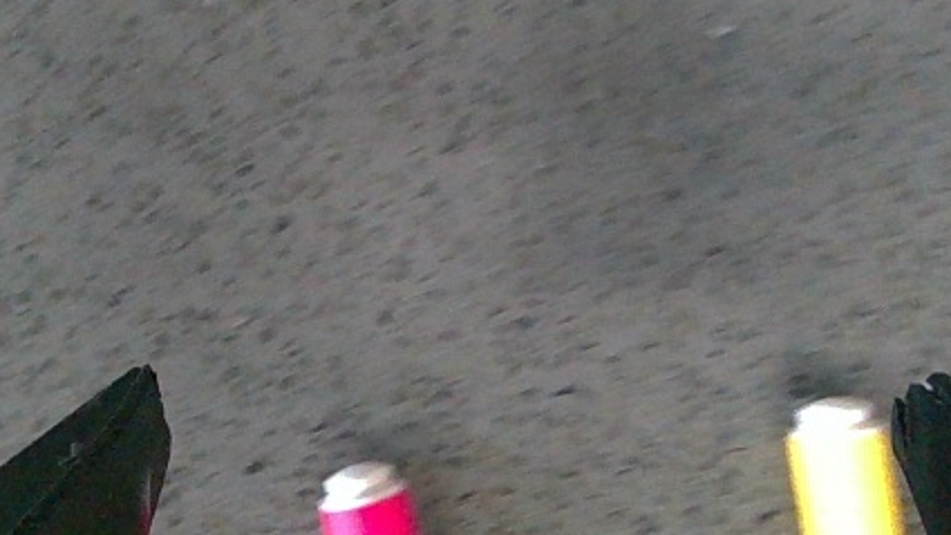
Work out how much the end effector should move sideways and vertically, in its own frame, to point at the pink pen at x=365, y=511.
Left: 2.1cm, down: 5.0cm.
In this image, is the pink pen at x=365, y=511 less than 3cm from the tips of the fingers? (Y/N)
N.
